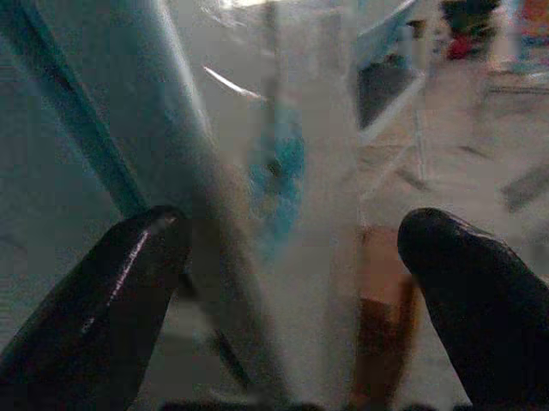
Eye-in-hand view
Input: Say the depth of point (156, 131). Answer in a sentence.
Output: Its depth is about 10.7 cm.
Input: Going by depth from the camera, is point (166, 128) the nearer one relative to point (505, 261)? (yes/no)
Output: no
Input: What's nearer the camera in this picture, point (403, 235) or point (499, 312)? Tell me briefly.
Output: Should be point (499, 312).
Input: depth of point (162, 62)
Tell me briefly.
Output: Maybe 9.5 cm.
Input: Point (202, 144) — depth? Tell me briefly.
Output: Depth: 11.0 cm.
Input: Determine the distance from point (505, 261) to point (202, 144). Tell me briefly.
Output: roughly 8.6 cm
